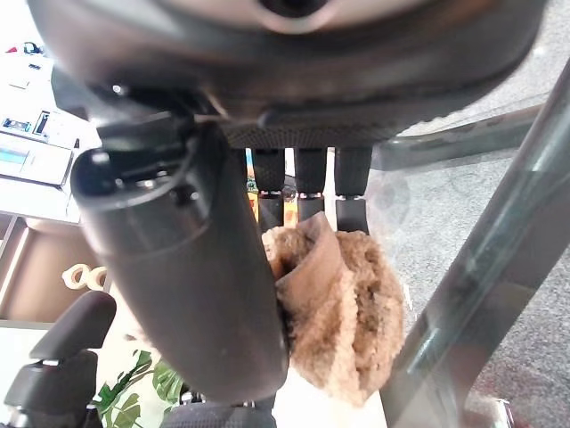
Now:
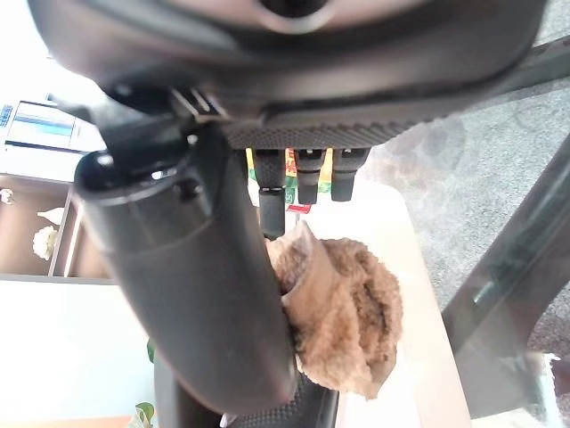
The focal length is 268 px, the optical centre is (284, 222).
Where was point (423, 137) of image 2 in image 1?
[374, 192]
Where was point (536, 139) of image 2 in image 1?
[469, 203]
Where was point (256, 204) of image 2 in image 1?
hidden
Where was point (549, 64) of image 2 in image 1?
[476, 139]
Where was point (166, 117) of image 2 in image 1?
on the gripper
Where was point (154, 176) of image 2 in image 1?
moved
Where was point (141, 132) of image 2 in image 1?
on the gripper
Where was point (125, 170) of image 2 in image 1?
on the gripper
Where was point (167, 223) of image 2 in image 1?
on the gripper
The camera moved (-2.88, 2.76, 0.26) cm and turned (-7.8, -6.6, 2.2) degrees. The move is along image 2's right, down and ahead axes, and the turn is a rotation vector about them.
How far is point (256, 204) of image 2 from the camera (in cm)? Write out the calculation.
Same point in image 1: hidden, so can't triangulate
Depth by eye: about 14.6 cm
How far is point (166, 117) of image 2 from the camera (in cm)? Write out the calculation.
Same point in image 1: it moves with the camera, so can't triangulate
Depth by eye: about 5.3 cm
